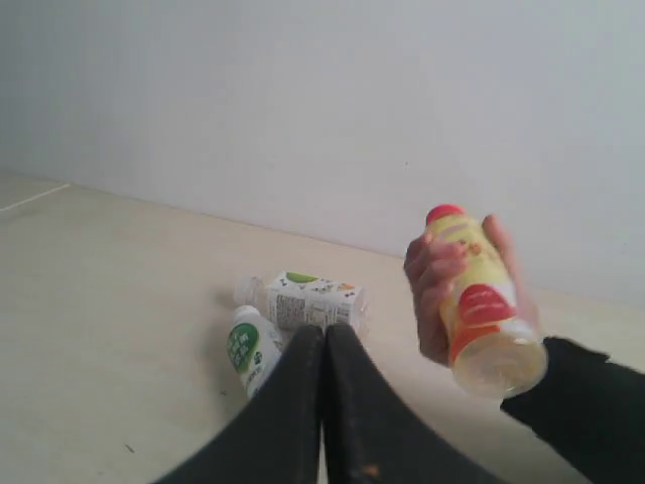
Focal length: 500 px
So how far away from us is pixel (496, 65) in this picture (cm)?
about 65.8 centimeters
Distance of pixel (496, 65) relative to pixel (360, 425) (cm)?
about 66.8 centimeters
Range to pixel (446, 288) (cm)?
about 32.7 centimeters
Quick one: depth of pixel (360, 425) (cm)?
about 7.5 centimeters
